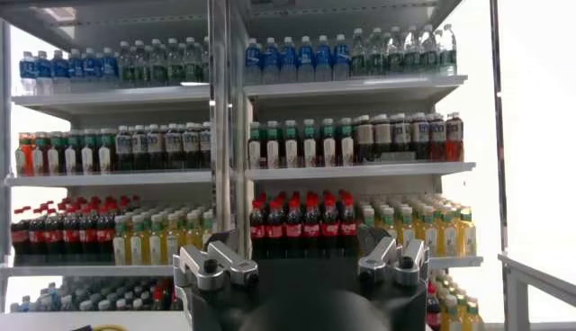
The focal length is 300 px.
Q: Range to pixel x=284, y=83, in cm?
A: 126.2 centimeters
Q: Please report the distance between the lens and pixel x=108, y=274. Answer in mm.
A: 1171 millimeters
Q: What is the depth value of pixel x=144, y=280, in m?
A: 1.396 meters
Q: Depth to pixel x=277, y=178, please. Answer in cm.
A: 117.6 centimeters
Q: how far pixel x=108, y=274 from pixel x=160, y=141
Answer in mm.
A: 565 millimeters
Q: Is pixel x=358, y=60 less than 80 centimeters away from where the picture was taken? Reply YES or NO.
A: NO
